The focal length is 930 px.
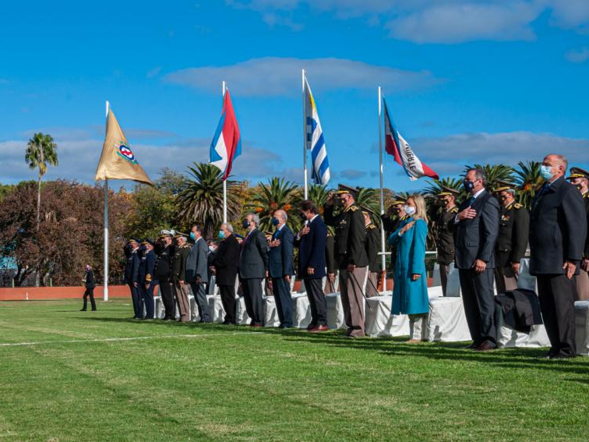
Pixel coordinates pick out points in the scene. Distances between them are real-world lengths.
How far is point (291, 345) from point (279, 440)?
675 centimetres

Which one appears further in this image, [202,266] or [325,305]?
[202,266]

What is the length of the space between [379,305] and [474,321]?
3038mm

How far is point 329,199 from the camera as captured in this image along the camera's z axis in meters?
15.1

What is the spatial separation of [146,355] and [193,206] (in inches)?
2527

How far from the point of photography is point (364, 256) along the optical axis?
14.0 m

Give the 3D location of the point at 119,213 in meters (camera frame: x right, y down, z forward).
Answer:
(-14.91, -0.66, 79.69)

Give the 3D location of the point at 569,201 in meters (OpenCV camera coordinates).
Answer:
(2.86, -0.20, 9.60)

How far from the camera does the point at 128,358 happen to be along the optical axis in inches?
422

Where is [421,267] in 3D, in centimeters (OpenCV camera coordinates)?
(170, 63, 1243)

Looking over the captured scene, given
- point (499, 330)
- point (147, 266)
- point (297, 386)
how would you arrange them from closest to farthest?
point (297, 386) → point (499, 330) → point (147, 266)

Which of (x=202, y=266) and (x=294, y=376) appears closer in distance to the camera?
(x=294, y=376)

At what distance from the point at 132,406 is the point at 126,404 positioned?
0.51 ft

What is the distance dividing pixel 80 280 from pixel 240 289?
5704 centimetres

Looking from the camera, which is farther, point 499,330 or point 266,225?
point 266,225

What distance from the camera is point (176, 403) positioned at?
6948 mm

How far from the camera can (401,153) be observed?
1116 inches

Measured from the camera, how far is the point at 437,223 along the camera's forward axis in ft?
60.5

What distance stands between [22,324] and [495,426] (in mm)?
17312

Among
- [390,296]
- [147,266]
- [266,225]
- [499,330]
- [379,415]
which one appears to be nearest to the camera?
[379,415]

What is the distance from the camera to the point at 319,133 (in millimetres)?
27443

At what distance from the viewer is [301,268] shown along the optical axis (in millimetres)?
15245

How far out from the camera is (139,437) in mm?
5590
